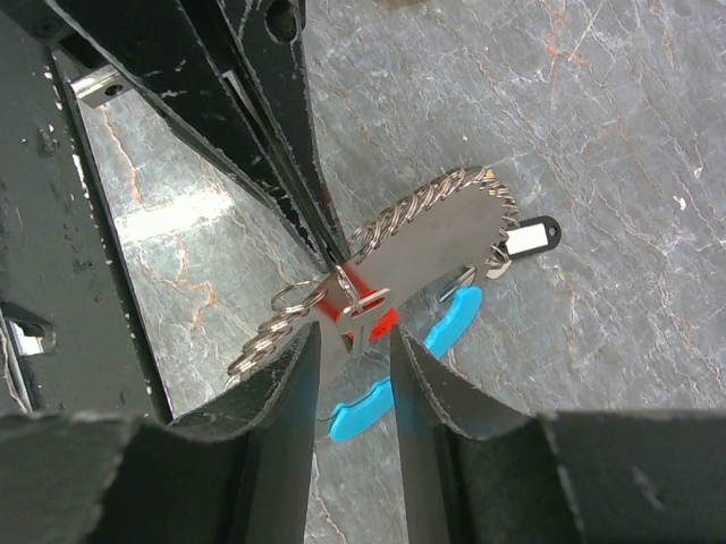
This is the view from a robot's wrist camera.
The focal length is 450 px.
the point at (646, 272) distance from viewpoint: 28.9 cm.
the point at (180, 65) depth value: 9.5 cm.
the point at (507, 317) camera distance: 27.6 cm.
